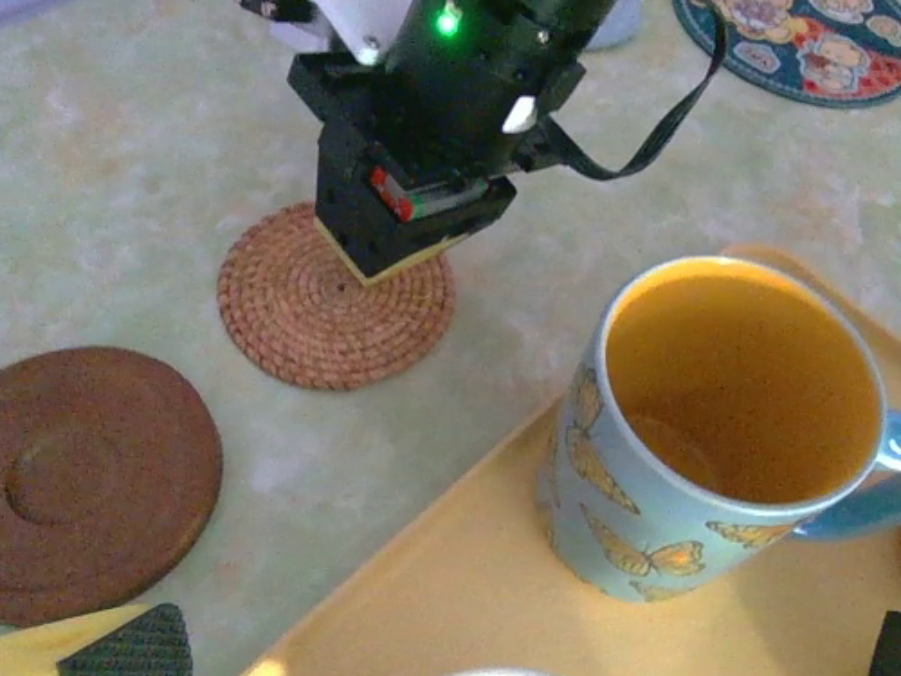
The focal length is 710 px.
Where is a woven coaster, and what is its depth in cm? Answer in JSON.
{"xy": [316, 328], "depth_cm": 31.8}
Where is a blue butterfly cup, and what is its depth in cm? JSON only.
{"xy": [725, 428], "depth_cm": 28.4}
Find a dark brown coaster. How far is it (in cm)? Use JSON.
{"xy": [83, 451], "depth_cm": 27.3}
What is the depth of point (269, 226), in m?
0.342
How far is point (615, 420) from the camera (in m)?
0.189
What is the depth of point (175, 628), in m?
0.095
